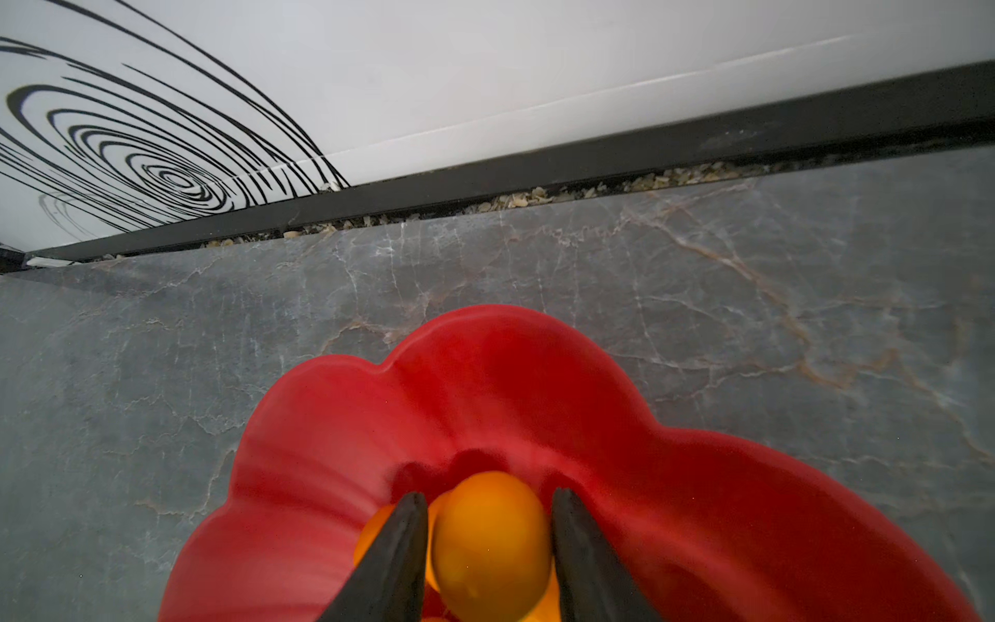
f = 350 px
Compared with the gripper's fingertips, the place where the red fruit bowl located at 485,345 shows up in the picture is higher.
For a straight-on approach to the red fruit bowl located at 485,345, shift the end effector 1 mm right and 27 mm up.
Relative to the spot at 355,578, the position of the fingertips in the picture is higher.
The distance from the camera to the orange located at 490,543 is 78 mm.
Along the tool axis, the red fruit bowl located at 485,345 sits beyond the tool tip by 34 mm.
